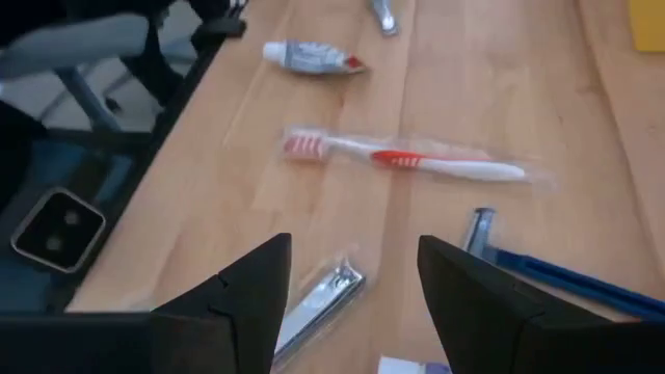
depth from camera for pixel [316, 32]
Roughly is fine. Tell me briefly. 334 mm, roughly.
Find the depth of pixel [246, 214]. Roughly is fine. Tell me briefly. Maybe 230 mm.
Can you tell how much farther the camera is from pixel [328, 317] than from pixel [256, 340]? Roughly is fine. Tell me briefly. by 109 mm
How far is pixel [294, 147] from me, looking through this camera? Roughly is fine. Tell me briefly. About 250 mm.
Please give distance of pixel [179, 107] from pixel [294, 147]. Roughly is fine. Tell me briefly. 133 mm or so.
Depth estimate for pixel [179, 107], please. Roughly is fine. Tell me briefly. 309 mm, roughly.
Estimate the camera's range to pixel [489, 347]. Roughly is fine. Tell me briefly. Approximately 68 mm.
